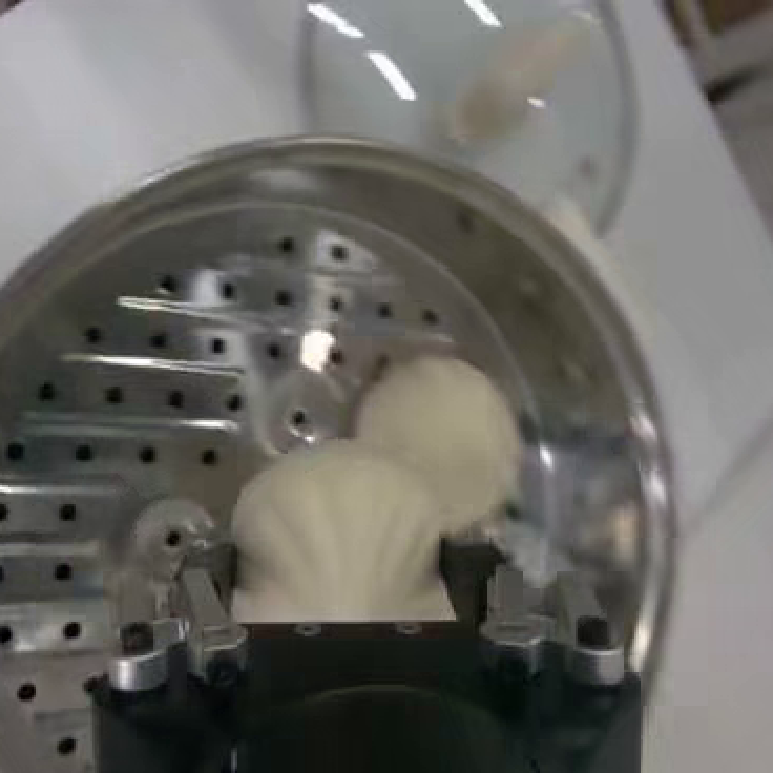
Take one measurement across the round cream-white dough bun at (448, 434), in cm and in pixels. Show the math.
Real span ≈ 7.6 cm
Edge pixels: (389, 370), (508, 498)
Span in pixels = √((508 − 389)² + (498 − 370)²) = 175 px
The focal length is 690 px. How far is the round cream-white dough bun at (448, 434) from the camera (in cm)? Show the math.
Distance from the camera = focal length × real span ÷ span in pixels = 690 × 7.6 ÷ 175 = 30.0 cm
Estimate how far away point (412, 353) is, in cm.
32.4
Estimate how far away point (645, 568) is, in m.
0.307
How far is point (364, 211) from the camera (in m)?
0.299
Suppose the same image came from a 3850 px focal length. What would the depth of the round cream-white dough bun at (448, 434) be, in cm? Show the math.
Distance from the camera = focal length × real span ÷ span in pixels = 3850 × 7.6 ÷ 175 = 167.2 cm
